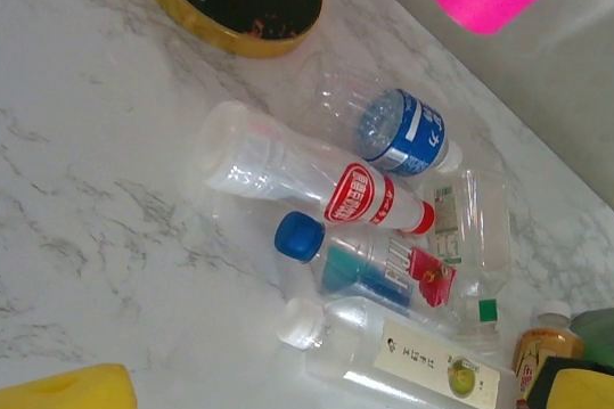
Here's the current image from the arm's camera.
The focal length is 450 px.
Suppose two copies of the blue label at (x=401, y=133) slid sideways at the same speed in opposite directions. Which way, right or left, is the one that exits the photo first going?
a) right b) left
a) right
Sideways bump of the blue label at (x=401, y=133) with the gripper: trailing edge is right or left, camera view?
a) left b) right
a) left
